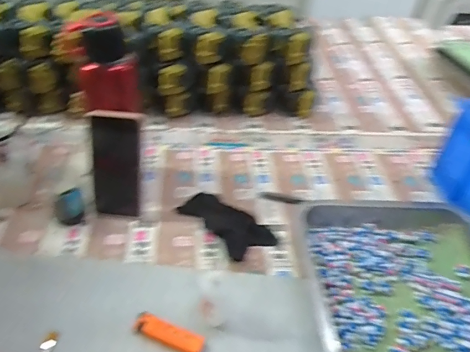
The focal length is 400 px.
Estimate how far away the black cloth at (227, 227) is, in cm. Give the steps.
Edge pixels: (176, 208), (278, 242)
Actual span ~ 15.9 cm
Apparent span = sqrt((278 - 176)**2 + (242 - 208)**2) = 108 px
Distance = focal length * actual span / apparent span = 400 * 15.9 / 108 = 58.9 cm
